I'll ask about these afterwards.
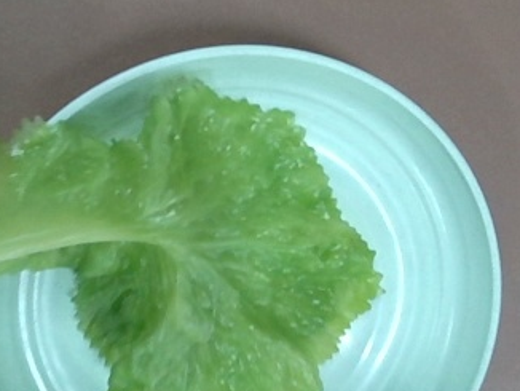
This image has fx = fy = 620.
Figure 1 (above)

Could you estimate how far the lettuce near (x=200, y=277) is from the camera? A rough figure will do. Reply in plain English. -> From the viewpoint of this photo, the lettuce near (x=200, y=277) is 22 cm away.
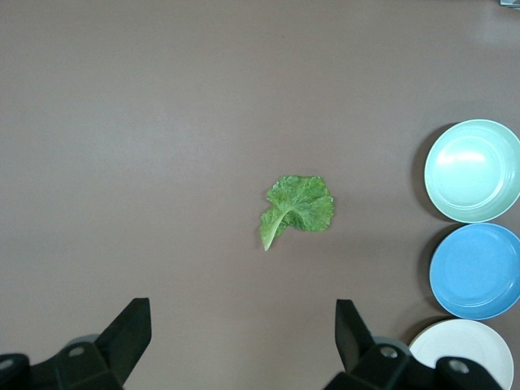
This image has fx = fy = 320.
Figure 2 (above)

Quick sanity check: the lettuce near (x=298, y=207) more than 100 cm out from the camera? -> no
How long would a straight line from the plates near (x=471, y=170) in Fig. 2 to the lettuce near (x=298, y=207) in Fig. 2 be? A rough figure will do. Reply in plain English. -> In the real scene, the plates near (x=471, y=170) in Fig. 2 and the lettuce near (x=298, y=207) in Fig. 2 are separated by 35 cm, point to point.
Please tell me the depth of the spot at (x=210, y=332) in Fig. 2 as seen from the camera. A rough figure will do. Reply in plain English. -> The spot at (x=210, y=332) in Fig. 2 lies at roughly 65 cm from the camera.
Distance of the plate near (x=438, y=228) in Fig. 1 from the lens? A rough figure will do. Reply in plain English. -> The plate near (x=438, y=228) in Fig. 1 sits 24 cm from the camera.
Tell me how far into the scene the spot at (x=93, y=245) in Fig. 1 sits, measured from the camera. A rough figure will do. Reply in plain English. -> The depth of the spot at (x=93, y=245) in Fig. 1 is 22 cm.
